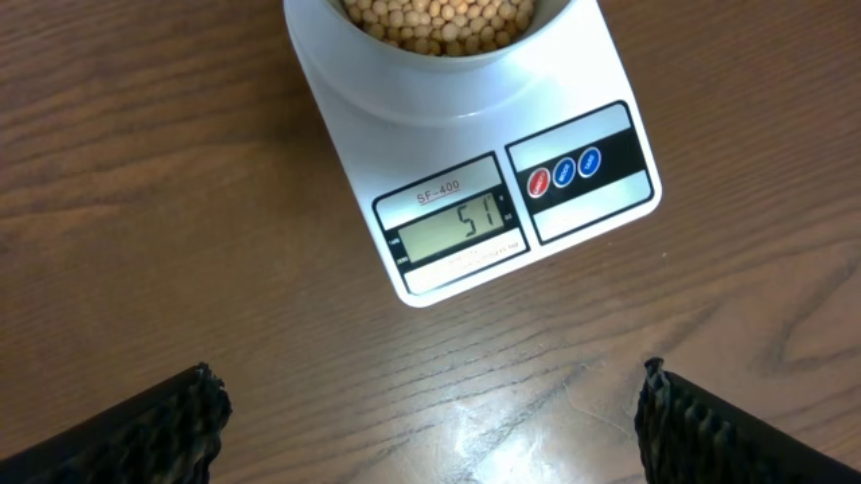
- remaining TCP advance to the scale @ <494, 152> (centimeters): 14.9
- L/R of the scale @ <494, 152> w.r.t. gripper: right
